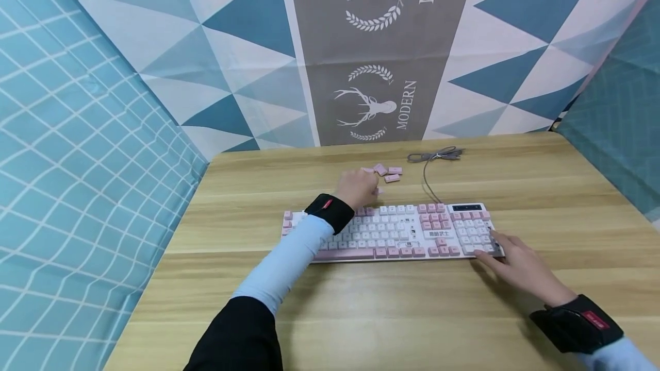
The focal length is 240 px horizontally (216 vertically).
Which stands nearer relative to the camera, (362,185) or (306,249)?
(306,249)

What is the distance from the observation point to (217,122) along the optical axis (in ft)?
2.096

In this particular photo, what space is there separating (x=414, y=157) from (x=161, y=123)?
25.11 inches

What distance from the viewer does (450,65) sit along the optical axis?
512 mm

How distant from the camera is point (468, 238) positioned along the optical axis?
460mm

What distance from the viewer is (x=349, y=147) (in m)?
0.707

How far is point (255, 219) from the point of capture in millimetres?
569

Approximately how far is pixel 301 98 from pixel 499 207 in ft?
1.734

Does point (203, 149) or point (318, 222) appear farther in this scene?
point (203, 149)

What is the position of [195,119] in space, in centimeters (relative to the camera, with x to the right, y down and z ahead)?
(-36.7, -19.1, 62.7)

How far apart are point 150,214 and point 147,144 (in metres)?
0.176

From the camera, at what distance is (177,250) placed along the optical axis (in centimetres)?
52.1

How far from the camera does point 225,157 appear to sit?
729mm

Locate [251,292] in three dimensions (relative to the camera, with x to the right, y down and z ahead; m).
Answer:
(-0.105, 0.150, 0.301)

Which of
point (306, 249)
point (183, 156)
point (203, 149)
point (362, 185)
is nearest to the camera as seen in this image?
point (306, 249)

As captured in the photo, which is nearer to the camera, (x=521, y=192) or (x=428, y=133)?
(x=521, y=192)

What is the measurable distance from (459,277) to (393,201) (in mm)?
212

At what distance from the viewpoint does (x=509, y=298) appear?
40.7 centimetres

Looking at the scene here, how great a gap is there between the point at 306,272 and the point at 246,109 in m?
0.465

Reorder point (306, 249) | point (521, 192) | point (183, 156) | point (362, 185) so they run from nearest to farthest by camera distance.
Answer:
point (306, 249) → point (362, 185) → point (521, 192) → point (183, 156)

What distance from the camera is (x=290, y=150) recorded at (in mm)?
729

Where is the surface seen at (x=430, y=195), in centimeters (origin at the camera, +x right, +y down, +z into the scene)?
(22.2, 2.6, 56.2)

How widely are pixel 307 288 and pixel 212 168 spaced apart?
0.479m
